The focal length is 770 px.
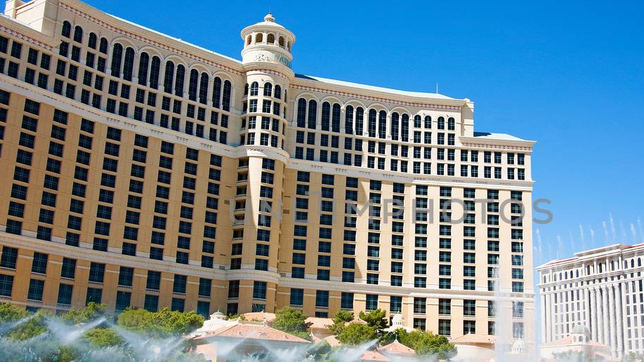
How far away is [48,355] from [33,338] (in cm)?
297

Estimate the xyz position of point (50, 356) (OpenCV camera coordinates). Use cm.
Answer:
(-2348, 1533, 6868)

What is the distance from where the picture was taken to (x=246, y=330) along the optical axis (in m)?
73.3

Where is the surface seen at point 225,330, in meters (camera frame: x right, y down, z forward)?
(-9.14, 14.33, 73.74)

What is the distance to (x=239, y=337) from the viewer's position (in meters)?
72.0

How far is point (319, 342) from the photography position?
255 ft

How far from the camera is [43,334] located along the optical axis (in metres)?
73.2

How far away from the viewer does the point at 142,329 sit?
7698cm

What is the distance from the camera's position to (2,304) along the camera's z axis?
77.3 metres

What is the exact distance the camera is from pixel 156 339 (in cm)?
7651

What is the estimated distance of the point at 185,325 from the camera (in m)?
79.7

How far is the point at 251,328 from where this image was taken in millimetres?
73969

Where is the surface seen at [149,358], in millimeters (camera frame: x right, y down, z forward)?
(-15564, 16135, 70726)
